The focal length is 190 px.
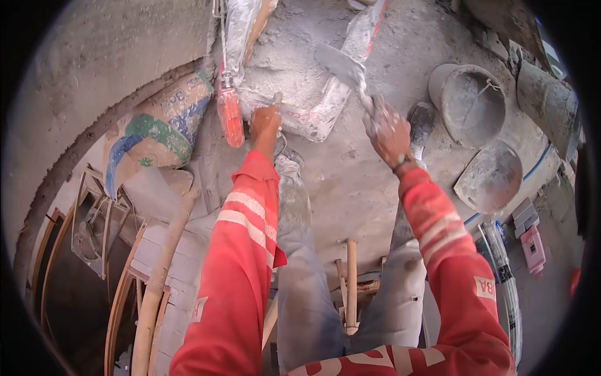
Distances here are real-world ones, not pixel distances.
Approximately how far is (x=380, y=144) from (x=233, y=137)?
36.5cm

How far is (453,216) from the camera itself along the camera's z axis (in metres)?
0.250

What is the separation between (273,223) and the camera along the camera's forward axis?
290 mm

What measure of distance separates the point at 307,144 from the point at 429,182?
507 mm

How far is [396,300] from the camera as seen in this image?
37.8 centimetres

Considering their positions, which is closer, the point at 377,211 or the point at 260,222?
the point at 260,222

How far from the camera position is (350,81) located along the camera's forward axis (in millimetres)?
404

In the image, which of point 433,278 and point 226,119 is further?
point 226,119

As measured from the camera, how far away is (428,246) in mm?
275

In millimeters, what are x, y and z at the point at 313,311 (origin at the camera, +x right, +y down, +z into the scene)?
(45, 306, 419)

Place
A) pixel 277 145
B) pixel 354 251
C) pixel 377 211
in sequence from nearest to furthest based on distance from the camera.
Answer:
pixel 277 145 < pixel 377 211 < pixel 354 251

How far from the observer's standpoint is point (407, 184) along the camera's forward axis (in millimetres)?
305

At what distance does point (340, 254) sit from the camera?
1434 millimetres

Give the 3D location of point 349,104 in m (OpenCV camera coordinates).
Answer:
(0.180, -0.293, 0.590)

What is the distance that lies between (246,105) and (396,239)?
0.593m

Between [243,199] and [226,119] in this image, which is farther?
[226,119]

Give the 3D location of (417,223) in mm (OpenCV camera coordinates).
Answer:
(224, 60, 304)

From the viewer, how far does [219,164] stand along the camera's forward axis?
2.672ft

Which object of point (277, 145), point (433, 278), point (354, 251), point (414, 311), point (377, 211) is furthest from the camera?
point (354, 251)

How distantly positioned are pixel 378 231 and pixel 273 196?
103.0 cm

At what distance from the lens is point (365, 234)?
1.171 m

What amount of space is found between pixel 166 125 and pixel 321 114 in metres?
0.427

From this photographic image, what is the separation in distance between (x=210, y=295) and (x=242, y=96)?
1.563ft
